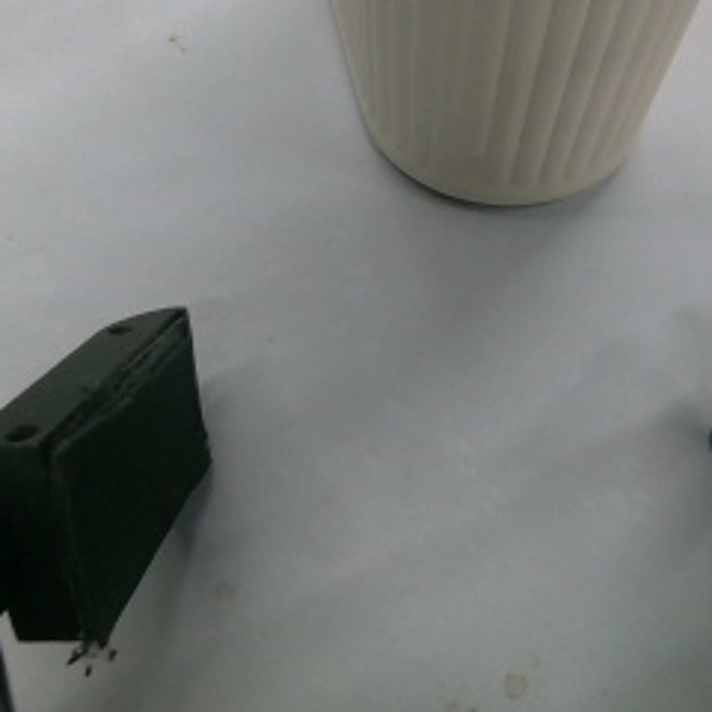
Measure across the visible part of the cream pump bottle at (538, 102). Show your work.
Actual size ≈ 5.2 cm
Edge pixels: (357, 102), (651, 102)
Size in the image = 651 - 357 = 294 px
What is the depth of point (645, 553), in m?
0.097
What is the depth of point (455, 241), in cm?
11.9
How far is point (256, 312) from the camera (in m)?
0.112
